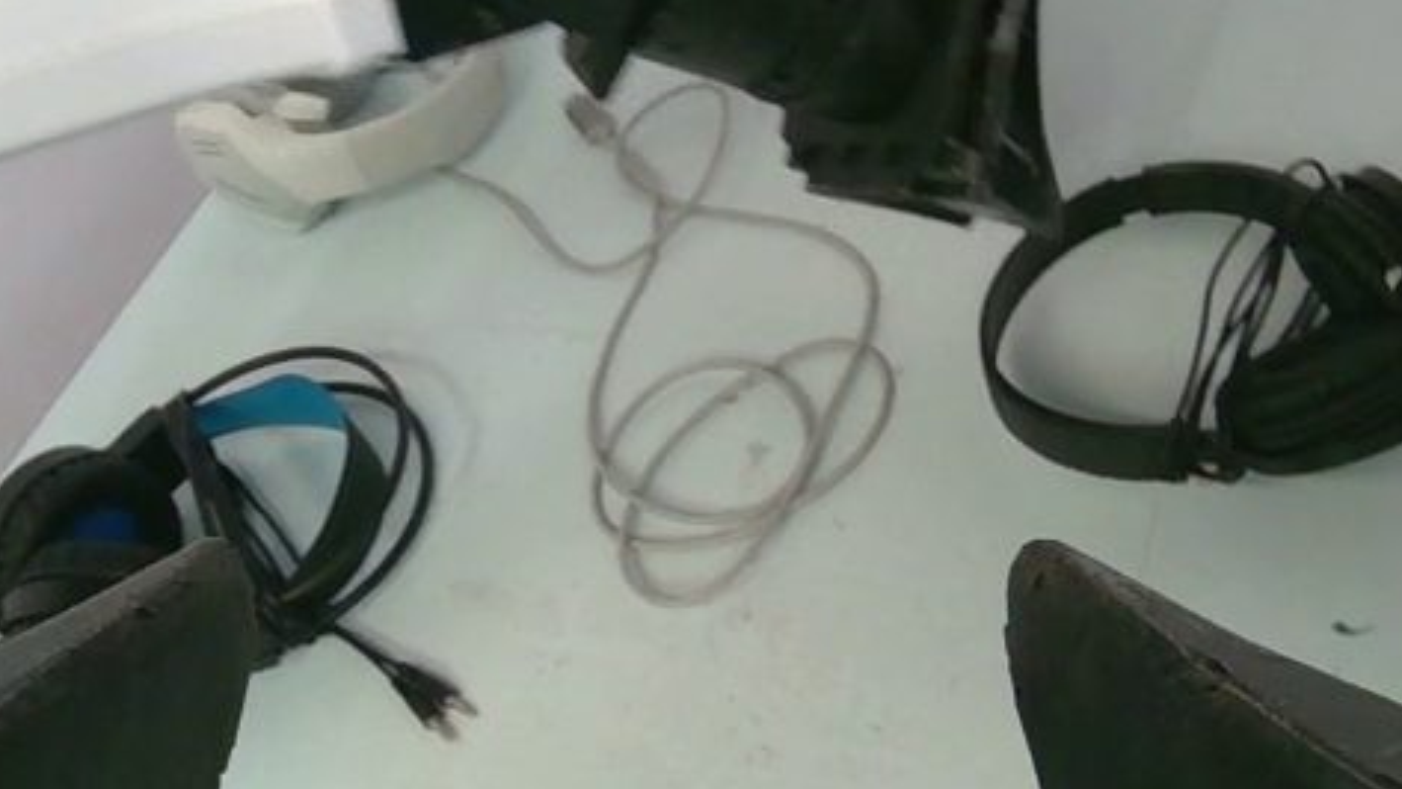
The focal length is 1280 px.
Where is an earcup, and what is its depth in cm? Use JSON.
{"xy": [66, 484], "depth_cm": 61.1}
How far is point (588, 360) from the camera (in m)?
0.64
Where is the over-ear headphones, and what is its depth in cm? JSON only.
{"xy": [1323, 401], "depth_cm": 40.8}
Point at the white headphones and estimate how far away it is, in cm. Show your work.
Position in the image: (283, 158)
Endpoints: (196, 173), (499, 117)
Size in the image = √((499 − 196)² + (173 − 117)²) = 308 px
True size ≈ 18.9 cm
Depth = focal length × true size ÷ size in the image = 1280 × 18.9 ÷ 308 = 78.5 cm
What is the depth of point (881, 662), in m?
0.48
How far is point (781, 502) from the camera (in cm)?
54.0
